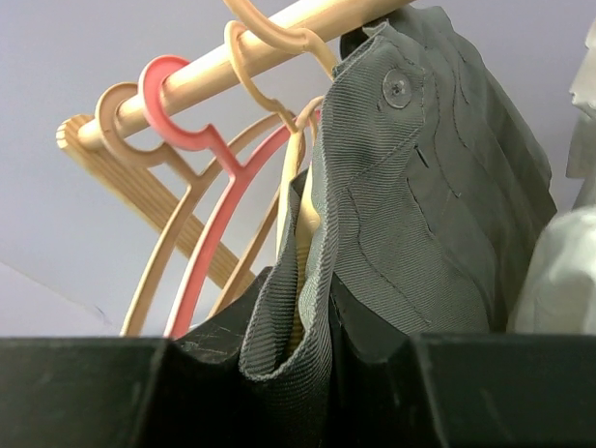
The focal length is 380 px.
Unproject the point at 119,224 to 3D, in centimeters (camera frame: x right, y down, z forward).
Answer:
(-35.7, 0.0, 75.7)

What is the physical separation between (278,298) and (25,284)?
101.2 centimetres

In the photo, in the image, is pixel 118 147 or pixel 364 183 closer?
pixel 364 183

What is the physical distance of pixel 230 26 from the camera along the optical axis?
0.810ft

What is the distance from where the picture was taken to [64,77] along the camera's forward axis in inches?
21.67

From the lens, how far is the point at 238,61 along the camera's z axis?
24.9cm

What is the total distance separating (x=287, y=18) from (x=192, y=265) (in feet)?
0.621

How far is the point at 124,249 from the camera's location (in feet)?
2.667

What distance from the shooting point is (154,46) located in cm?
52.0

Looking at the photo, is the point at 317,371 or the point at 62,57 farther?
the point at 62,57

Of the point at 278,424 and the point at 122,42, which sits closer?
the point at 278,424

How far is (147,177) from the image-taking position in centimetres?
44.0

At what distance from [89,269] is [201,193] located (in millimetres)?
620

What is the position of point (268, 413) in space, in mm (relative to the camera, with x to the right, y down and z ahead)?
(-6, 37, 74)

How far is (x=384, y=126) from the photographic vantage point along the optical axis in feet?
0.479

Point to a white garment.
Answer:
[572, 272]

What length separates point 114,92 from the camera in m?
0.337

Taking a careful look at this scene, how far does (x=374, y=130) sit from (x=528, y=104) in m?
0.527
